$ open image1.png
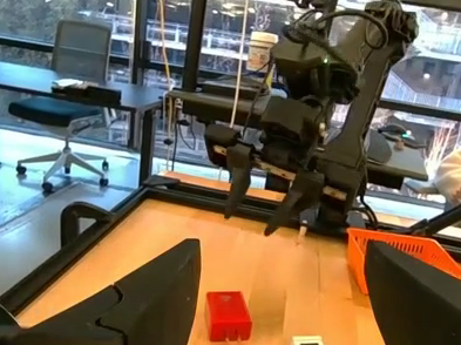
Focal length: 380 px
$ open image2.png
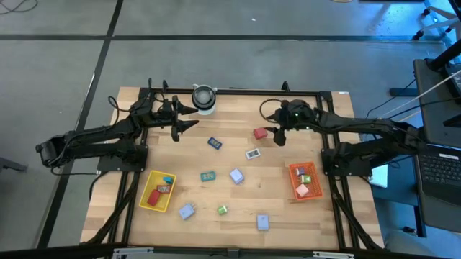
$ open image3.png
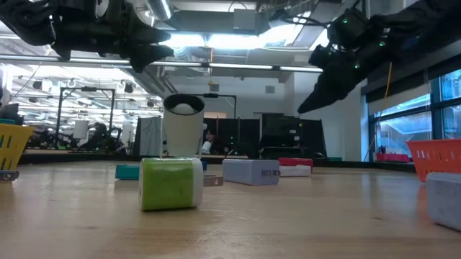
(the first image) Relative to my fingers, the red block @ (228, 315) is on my left.
